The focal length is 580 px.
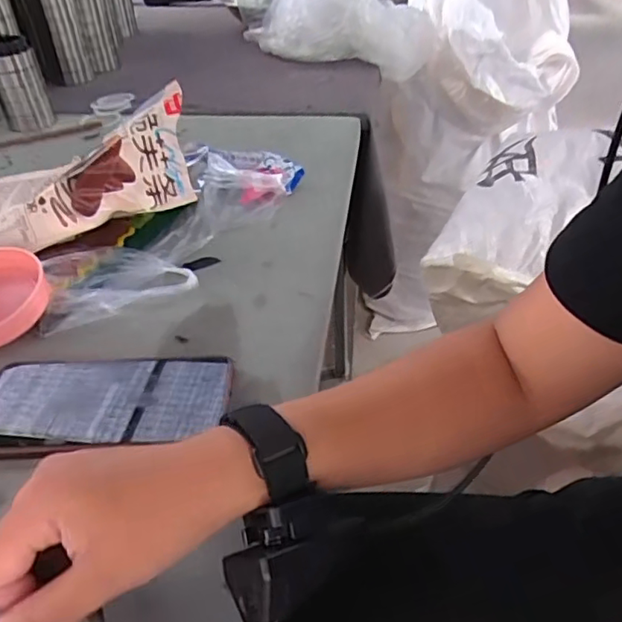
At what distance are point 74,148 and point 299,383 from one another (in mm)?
513

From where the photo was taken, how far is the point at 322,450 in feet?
0.994

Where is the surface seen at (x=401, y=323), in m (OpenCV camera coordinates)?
(0.228, 0.031, 1.461)

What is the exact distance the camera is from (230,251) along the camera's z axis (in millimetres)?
545

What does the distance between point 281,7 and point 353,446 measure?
80.6cm

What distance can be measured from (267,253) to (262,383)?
6.20 inches

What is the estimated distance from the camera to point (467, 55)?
101.2 cm

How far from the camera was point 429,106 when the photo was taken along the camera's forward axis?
46.44 inches

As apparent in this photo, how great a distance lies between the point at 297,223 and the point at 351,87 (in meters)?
0.336

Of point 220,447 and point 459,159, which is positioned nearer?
point 220,447

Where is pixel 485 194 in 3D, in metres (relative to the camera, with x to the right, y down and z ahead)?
(0.197, -0.132, 0.652)

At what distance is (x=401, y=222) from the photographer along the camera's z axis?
1.321m

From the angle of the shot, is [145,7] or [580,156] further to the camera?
[145,7]

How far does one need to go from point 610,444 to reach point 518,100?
75.9cm

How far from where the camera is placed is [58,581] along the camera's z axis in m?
0.246

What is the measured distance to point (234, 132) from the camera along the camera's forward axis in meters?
0.761

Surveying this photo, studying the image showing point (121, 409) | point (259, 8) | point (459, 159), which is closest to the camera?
point (121, 409)

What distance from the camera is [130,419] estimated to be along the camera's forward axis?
403 millimetres

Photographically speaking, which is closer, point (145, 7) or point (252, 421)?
point (252, 421)

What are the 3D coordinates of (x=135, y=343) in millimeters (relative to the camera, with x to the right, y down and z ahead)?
(-138, 25, 461)

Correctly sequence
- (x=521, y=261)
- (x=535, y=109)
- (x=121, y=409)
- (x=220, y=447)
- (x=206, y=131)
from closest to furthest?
(x=220, y=447) < (x=121, y=409) < (x=521, y=261) < (x=206, y=131) < (x=535, y=109)

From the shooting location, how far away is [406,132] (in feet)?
3.955

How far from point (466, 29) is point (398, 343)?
0.731 metres
